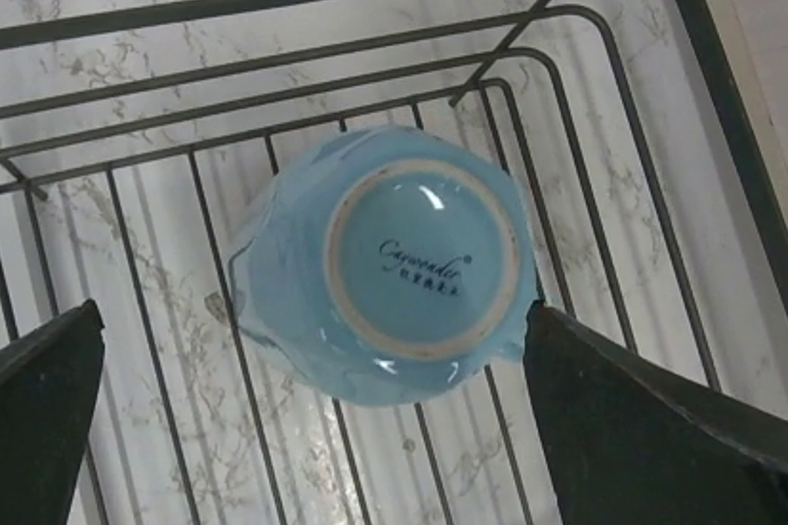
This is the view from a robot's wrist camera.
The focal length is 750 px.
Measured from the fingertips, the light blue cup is 3.1 cm away.
